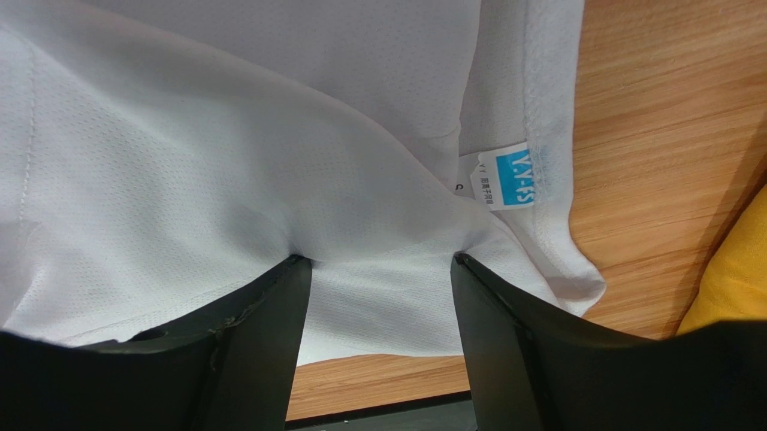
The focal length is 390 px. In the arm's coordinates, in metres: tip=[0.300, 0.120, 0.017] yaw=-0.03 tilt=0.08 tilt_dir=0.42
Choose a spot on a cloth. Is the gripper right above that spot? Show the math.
Cloth: at (225, 161)
Going straight down, the gripper lands at: (376, 258)
Offset right in the picture ≈ -0.044 m
Offset up in the picture ≈ 0.048 m
Picture right, in the arm's axes = (cos(yaw), sin(yaw)) = (cos(-0.03), sin(-0.03)) = (1.000, -0.030)
Picture up, in the arm's axes = (-sin(yaw), cos(yaw)) = (0.030, 1.000)
Move = offset right × picture right + offset up × picture up = -0.044 × (1.000, -0.030) + 0.048 × (0.030, 1.000) = (-0.043, 0.049) m
New position = tip + move = (0.300, 0.120) + (-0.043, 0.049) = (0.257, 0.169) m
Length of the move = √((-0.043)² + 0.049²) = 0.065 m
Lined up (within 0.02 m)? 0.065 ≥ 0.02, so no
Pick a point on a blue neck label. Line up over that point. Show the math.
Blue neck label: at (515, 176)
Going straight down, the gripper lands at: (376, 258)
Offset right in the picture ≈ 0.046 m
Offset up in the picture ≈ 0.036 m
Picture right, in the arm's axes = (cos(yaw), sin(yaw)) = (cos(-0.03), sin(-0.03)) = (1.000, -0.030)
Picture up, in the arm's axes = (-sin(yaw), cos(yaw)) = (0.030, 1.000)
Move = offset right × picture right + offset up × picture up = 0.046 × (1.000, -0.030) + 0.036 × (0.030, 1.000) = (0.047, 0.035) m
New position = tip + move = (0.300, 0.120) + (0.047, 0.035) = (0.347, 0.155) m
Length of the move = √(0.047² + 0.035²) = 0.059 m
Lined up to begin with (within 0.02 m)? 0.059 ≥ 0.02, so no
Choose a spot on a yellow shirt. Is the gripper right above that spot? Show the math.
Yellow shirt: at (734, 278)
Going straight down, the gripper lands at: (376, 258)
Offset right in the picture ≈ 0.148 m
Offset up in the picture ≈ -0.015 m
Picture right, in the arm's axes = (cos(yaw), sin(yaw)) = (cos(-0.03), sin(-0.03)) = (1.000, -0.030)
Picture up, in the arm's axes = (-sin(yaw), cos(yaw)) = (0.030, 1.000)
Move = offset right × picture right + offset up × picture up = 0.148 × (1.000, -0.030) + (-0.015) × (0.030, 1.000) = (0.148, -0.019) m
New position = tip + move = (0.300, 0.120) + (0.148, -0.019) = (0.448, 0.101) m
Length of the move = √(0.148² + (-0.019)²) = 0.149 m
Lined up (within 0.02 m)? 0.149 ≥ 0.02, so no
